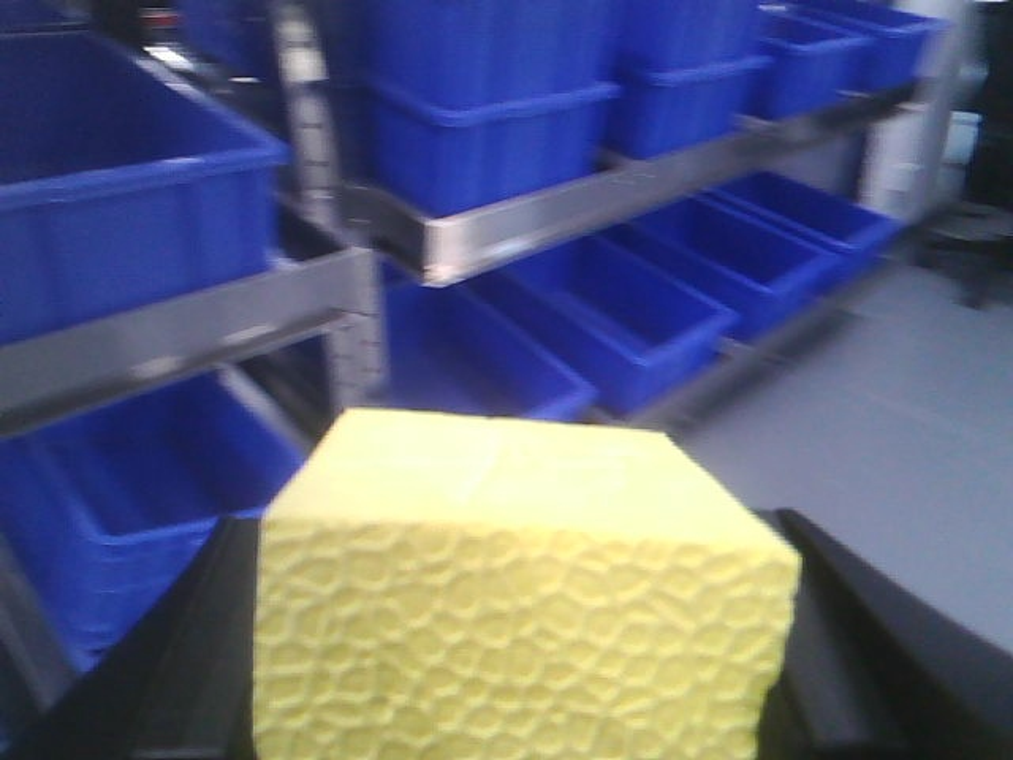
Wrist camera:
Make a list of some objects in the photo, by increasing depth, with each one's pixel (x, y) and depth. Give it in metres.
- blue plastic bin: [122, 186], 0.776 m
- blue plastic bin: [447, 54], 0.971 m
- metal shelving rack: [330, 288], 1.013 m
- blue plastic bin: [442, 162], 1.035 m
- blue plastic bin: [103, 510], 1.109 m
- blue plastic bin: [654, 114], 1.280 m
- blue plastic bin: [450, 350], 1.630 m
- blue plastic bin: [812, 62], 1.630 m
- blue plastic bin: [635, 333], 1.879 m
- blue plastic bin: [898, 45], 1.888 m
- blue plastic bin: [766, 274], 2.154 m
- blue plastic bin: [858, 235], 2.237 m

